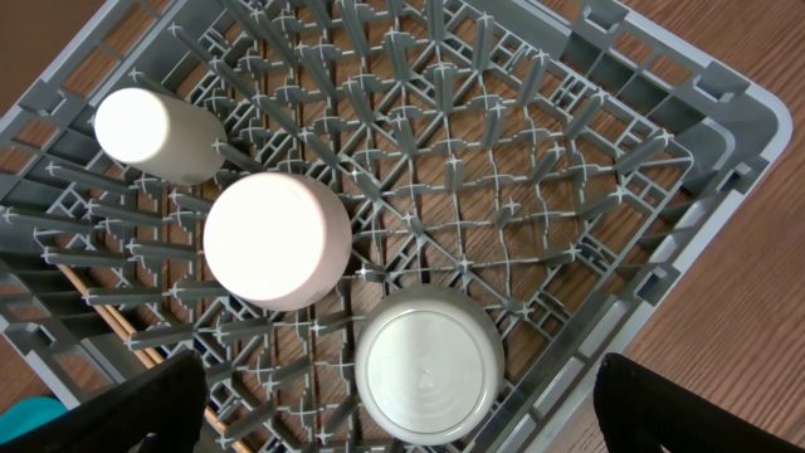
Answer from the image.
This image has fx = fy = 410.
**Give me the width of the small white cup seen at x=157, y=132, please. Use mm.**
About 62 millimetres.

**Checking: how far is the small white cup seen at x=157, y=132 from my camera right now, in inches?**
About 11.9 inches.

